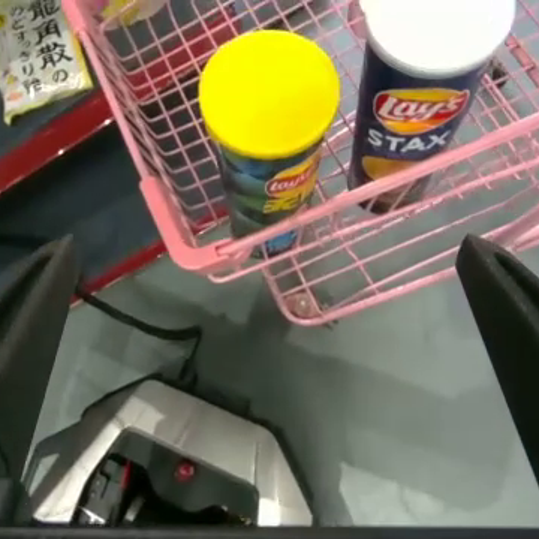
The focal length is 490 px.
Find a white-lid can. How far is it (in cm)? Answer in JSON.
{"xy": [436, 38], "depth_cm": 22.5}
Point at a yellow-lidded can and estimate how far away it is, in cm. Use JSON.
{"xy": [270, 77], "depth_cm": 24.0}
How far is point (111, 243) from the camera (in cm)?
100.7
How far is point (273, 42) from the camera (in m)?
0.243
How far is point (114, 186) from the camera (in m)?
1.011
